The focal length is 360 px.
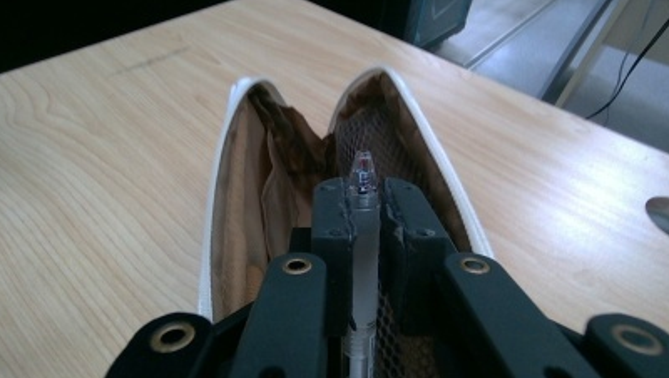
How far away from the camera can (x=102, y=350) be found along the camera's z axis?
19.2 cm

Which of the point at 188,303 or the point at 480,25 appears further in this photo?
the point at 480,25

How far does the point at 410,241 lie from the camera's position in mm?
74

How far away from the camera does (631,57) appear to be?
1190mm

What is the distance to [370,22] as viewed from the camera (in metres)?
1.265

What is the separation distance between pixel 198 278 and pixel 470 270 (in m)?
0.193

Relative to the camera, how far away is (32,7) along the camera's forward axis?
0.585 m

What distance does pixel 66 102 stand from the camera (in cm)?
33.1

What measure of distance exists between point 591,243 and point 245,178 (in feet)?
0.814

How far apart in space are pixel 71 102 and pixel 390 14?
119.2cm

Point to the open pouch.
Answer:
(256, 179)

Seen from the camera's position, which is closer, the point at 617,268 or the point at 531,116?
the point at 617,268

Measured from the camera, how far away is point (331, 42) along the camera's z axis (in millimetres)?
436

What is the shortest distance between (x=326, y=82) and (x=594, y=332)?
13.75 inches

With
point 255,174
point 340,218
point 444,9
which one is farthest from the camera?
point 444,9

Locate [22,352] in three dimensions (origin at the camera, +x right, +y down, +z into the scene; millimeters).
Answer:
(-164, 86, 190)

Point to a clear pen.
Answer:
[363, 176]

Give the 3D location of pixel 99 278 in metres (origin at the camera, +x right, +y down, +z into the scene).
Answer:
(-0.143, 0.054, 0.219)

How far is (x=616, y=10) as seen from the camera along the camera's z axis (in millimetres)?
1181
